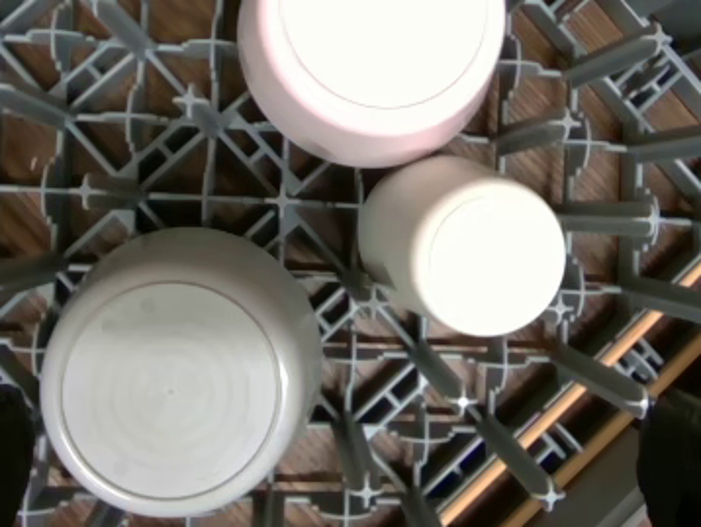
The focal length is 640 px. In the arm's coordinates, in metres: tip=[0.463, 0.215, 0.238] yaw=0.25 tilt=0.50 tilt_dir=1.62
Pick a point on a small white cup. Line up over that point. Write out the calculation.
Small white cup: at (465, 243)
Going straight down, the gripper lands at: (290, 291)
Offset right in the image ≈ 0.059 m
Offset up in the image ≈ 0.022 m
Image right, in the arm's axes = (cos(yaw), sin(yaw)) = (cos(0.25), sin(0.25)) = (0.969, 0.247)
Image up, in the arm's axes = (-sin(yaw), cos(yaw)) = (-0.247, 0.969)
Move = offset right × image right + offset up × image up = 0.059 × (0.969, 0.247) + 0.022 × (-0.247, 0.969) = (0.052, 0.036) m
Target = tip + move = (0.463, 0.215) + (0.052, 0.036) = (0.515, 0.251) m
Length of the move = √(0.052² + 0.036²) = 0.063 m
Lined up to begin with (within 0.02 m)? 0.063 ≥ 0.02, so no
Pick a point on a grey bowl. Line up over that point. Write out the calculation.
Grey bowl: at (183, 398)
Going straight down, the gripper lands at: (290, 291)
Offset right in the image ≈ -0.039 m
Offset up in the image ≈ -0.037 m
Image right, in the arm's axes = (cos(yaw), sin(yaw)) = (cos(0.25), sin(0.25)) = (0.969, 0.247)
Image up, in the arm's axes = (-sin(yaw), cos(yaw)) = (-0.247, 0.969)
Move = offset right × image right + offset up × image up = -0.039 × (0.969, 0.247) + (-0.037) × (-0.247, 0.969) = (-0.029, -0.045) m
Target = tip + move = (0.463, 0.215) + (-0.029, -0.045) = (0.434, 0.170) m
Length of the move = √((-0.029)² + (-0.045)²) = 0.054 m
Lined up to begin with (within 0.02 m)? 0.054 ≥ 0.02, so no
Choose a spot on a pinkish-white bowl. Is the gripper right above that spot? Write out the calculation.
Pinkish-white bowl: at (374, 24)
Going straight down, the gripper lands at: (290, 291)
Offset right in the image ≈ 0.030 m
Offset up in the image ≈ 0.104 m
Image right, in the arm's axes = (cos(yaw), sin(yaw)) = (cos(0.25), sin(0.25)) = (0.969, 0.247)
Image up, in the arm's axes = (-sin(yaw), cos(yaw)) = (-0.247, 0.969)
Move = offset right × image right + offset up × image up = 0.030 × (0.969, 0.247) + 0.104 × (-0.247, 0.969) = (0.003, 0.108) m
Target = tip + move = (0.463, 0.215) + (0.003, 0.108) = (0.466, 0.323) m
Length of the move = √(0.003² + 0.108²) = 0.108 m
Lined up (within 0.02 m)? 0.108 ≥ 0.02, so no
